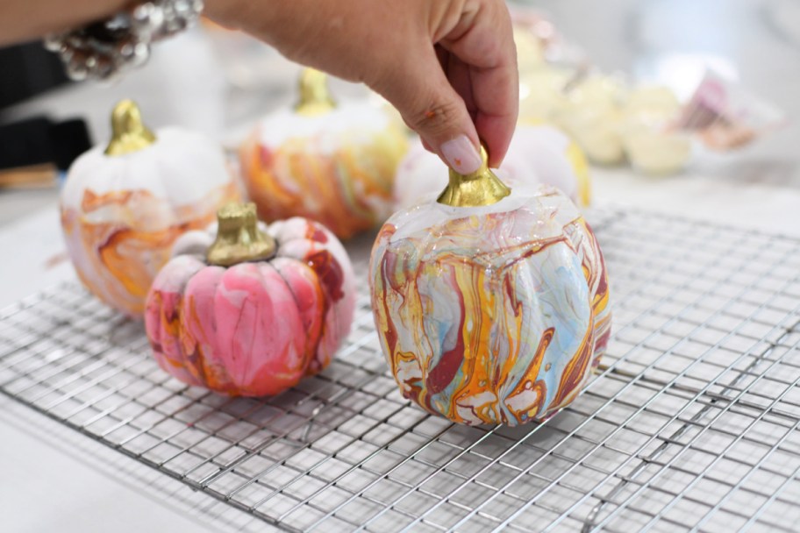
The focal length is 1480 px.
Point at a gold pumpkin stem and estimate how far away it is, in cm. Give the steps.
Location: (475, 187)
Opposite edges: (439, 196), (502, 181)
Size in pixels = √((502 - 439)² + (196 - 181)²) = 65 px
True size ≈ 2.2 cm
Distance from the camera = focal length · true size / size in pixels = 1480 · 2.2 / 65 = 50.1 cm
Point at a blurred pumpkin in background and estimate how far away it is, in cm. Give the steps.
Location: (139, 203)
Opposite edges: (85, 286), (187, 130)
Size in pixels = √((187 - 85)² + (286 - 130)²) = 186 px
True size ≈ 7.6 cm
Distance from the camera = focal length · true size / size in pixels = 1480 · 7.6 / 186 = 60.5 cm
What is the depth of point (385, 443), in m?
0.517
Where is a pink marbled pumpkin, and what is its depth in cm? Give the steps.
Location: (252, 312)
Opposite edges: (150, 340), (353, 282)
Size in pixels = √((353 - 150)² + (340 - 282)²) = 211 px
True size ≈ 7.7 cm
Distance from the camera = focal length · true size / size in pixels = 1480 · 7.7 / 211 = 54.0 cm
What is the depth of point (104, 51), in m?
0.454
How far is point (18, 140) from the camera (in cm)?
81.2
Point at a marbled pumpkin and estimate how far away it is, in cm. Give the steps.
Location: (491, 307)
Opposite edges: (372, 294), (609, 317)
Size in pixels = √((609 - 372)² + (317 - 294)²) = 238 px
True size ≈ 7.9 cm
Distance from the camera = focal length · true size / size in pixels = 1480 · 7.9 / 238 = 49.1 cm
